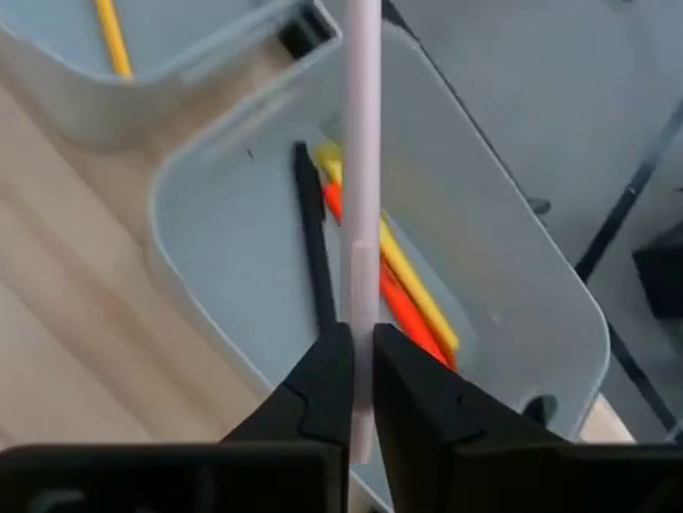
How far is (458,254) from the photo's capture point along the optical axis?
0.267 m

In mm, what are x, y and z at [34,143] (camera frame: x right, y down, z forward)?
(-132, -49, 200)

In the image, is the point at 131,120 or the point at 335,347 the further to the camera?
the point at 131,120

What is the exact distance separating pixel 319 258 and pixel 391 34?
0.110m

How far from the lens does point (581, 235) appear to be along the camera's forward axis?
1.699 metres

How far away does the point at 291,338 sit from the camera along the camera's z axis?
0.241 metres

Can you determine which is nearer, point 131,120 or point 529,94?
point 131,120

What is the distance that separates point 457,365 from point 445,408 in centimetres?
22.9

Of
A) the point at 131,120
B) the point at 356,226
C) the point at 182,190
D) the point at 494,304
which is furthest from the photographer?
the point at 494,304

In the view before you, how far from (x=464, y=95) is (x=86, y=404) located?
1.532 meters

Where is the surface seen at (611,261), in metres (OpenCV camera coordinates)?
(0.969, 0.019, 1.754)

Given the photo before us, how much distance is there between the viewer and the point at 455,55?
154.0 centimetres

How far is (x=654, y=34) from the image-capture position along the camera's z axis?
86.15 inches

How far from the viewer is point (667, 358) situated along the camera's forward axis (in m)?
1.824

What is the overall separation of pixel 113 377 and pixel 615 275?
74.60 inches

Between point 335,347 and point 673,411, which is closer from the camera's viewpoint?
point 335,347

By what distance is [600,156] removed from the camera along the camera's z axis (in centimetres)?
183.2

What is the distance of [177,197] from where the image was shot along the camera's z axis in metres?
0.225

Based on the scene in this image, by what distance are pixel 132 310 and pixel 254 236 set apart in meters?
0.067

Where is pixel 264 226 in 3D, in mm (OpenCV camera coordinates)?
(-40, -15, 243)

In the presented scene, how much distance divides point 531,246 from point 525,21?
1827 millimetres

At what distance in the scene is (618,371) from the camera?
5.500 ft

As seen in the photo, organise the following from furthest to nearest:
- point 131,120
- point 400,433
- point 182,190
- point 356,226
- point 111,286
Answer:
1. point 182,190
2. point 111,286
3. point 131,120
4. point 356,226
5. point 400,433
